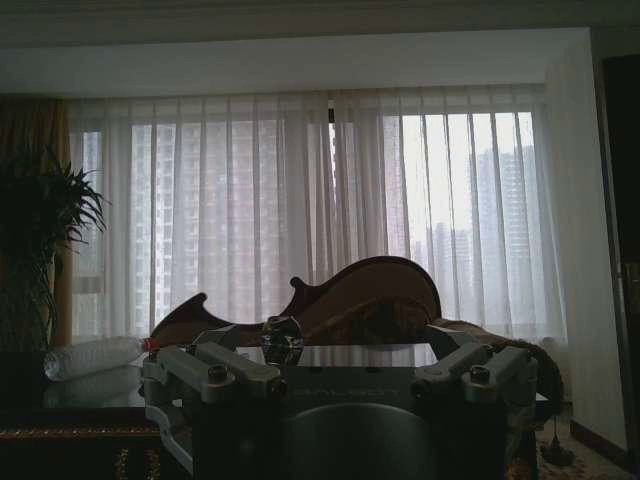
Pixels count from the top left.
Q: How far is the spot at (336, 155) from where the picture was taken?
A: 2877 mm
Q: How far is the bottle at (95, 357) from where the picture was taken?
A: 790 mm
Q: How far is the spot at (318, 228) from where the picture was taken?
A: 2821 mm
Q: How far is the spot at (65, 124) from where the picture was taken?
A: 2808 mm
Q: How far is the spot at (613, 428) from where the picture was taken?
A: 1918 mm
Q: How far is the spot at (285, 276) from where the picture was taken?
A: 2772 mm
